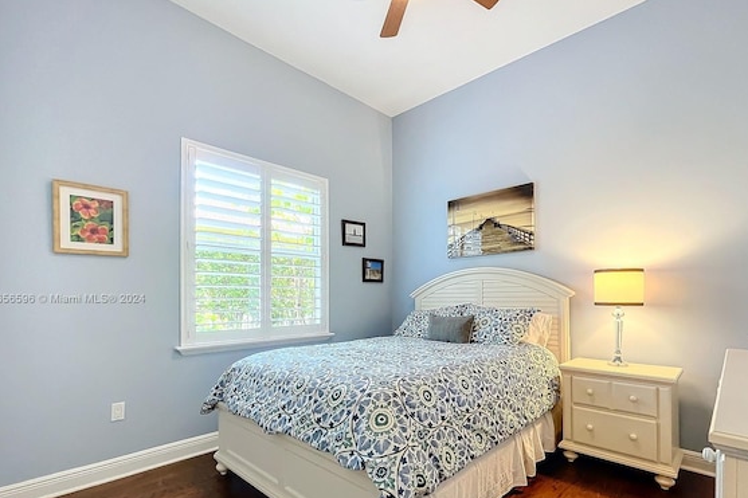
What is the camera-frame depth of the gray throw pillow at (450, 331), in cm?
289.8
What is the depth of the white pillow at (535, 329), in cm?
283.8
